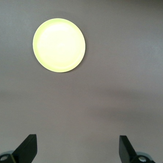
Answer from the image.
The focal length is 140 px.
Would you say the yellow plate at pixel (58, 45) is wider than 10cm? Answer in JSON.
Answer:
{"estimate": true}
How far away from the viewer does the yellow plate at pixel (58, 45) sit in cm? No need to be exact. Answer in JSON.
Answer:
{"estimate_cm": 51}
